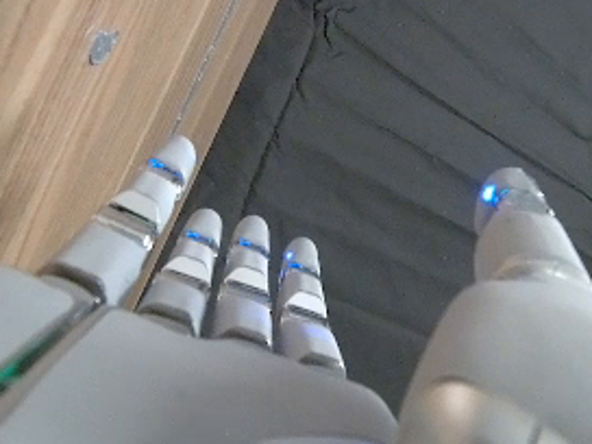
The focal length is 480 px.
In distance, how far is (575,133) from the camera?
0.901 m

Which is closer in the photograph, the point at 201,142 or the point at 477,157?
the point at 201,142

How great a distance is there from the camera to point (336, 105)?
31.84 inches

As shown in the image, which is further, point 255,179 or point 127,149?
point 255,179

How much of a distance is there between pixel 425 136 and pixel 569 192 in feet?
1.057

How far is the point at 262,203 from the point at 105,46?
566 millimetres

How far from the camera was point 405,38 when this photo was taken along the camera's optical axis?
826mm

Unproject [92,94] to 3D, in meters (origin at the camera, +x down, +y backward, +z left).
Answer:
(-0.057, -0.244, 0.098)

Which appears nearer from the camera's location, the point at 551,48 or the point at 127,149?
the point at 127,149

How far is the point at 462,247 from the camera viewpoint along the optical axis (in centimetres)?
88.2

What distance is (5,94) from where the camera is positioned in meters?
0.175

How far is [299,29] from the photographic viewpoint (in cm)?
78.4

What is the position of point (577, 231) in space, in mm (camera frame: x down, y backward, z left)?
(18, -917, -564)

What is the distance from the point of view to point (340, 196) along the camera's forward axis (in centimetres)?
82.6

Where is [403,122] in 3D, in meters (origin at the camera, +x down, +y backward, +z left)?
(-0.161, -0.838, -0.193)

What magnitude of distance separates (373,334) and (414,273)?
128 mm

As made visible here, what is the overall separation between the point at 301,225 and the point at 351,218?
90 millimetres

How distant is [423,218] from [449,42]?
296mm

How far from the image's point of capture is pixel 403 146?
0.842 m

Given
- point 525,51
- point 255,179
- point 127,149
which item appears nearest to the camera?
point 127,149

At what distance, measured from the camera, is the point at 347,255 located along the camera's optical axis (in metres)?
0.840

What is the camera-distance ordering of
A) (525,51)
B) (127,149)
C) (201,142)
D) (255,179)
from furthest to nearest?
(525,51), (255,179), (201,142), (127,149)

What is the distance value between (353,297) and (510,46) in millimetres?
518
